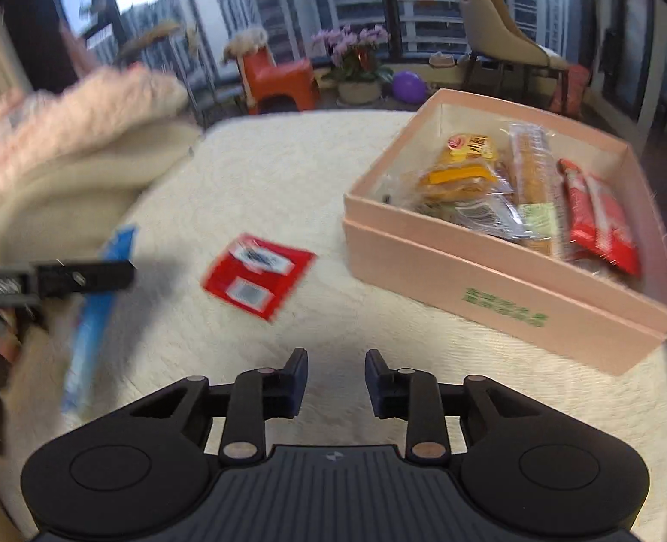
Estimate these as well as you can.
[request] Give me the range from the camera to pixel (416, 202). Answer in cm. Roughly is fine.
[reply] 19
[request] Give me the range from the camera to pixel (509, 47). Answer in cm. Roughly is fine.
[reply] 99
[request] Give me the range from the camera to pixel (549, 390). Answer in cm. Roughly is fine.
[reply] 15
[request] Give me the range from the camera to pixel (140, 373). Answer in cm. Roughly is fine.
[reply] 20
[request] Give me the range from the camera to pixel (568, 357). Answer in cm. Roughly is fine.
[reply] 15
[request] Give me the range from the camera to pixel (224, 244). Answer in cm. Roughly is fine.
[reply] 27
